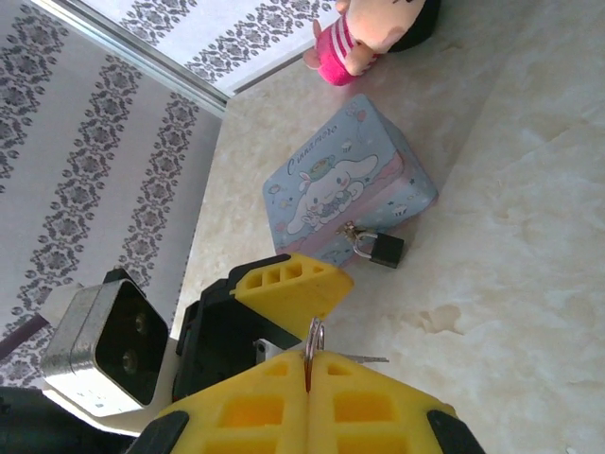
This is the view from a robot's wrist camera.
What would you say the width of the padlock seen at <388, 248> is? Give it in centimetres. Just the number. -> 3.1
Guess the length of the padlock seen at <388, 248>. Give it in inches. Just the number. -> 2.0
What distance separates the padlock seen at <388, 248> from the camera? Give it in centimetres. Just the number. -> 38.4
